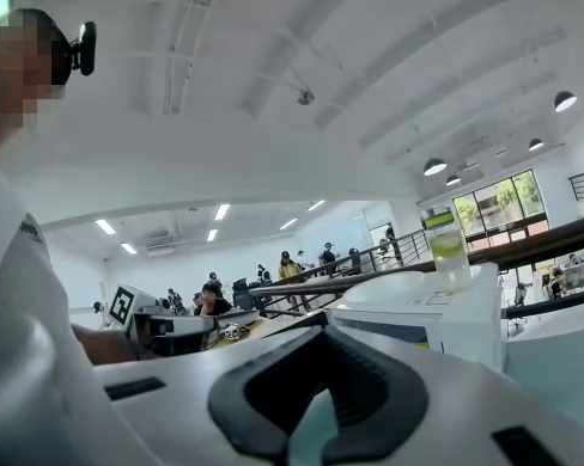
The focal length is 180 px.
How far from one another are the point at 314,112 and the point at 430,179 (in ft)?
15.187

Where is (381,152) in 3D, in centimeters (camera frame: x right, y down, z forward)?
(226.2, -215.0, 410.8)

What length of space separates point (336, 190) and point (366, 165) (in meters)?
1.495

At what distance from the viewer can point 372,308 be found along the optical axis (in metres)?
0.344

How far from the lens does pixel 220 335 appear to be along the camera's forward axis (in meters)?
1.260

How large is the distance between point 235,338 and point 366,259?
3107mm

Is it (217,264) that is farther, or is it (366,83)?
(217,264)

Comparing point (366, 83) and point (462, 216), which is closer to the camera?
point (366, 83)

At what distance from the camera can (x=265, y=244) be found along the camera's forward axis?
223.72 inches

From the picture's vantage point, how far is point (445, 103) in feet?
7.915

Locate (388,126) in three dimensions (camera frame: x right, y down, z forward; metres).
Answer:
(2.027, -2.400, 3.261)

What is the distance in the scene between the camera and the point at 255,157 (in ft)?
8.399

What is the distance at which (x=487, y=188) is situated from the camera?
3499 millimetres

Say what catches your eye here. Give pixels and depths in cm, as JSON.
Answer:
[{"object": "microwave", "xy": [424, 311], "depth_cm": 24.1}, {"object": "bottle", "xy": [449, 245], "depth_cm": 25.2}]

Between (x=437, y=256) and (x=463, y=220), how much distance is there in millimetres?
6843

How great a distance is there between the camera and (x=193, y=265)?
5.270 metres

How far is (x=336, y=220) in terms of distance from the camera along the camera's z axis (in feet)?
16.994

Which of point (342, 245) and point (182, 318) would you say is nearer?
point (182, 318)
